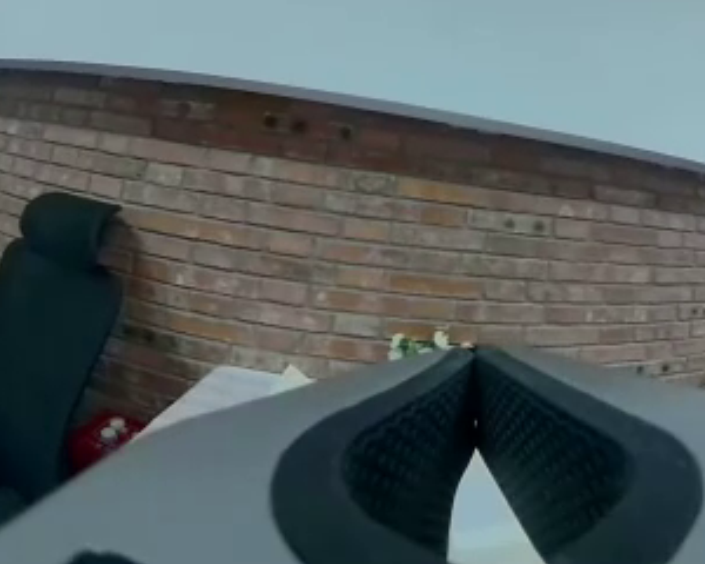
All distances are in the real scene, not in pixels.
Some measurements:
Input: Determine the distance from point 412,212 to point 574,259.
Output: About 46.5 cm.
Input: Roughly how far is point 250,177 from point 283,318 in the actual scene?
Output: About 35.1 cm, straight-line.
Input: How far is point 607,377 from where the picture was taken?
Output: Looks like 8.1 cm.
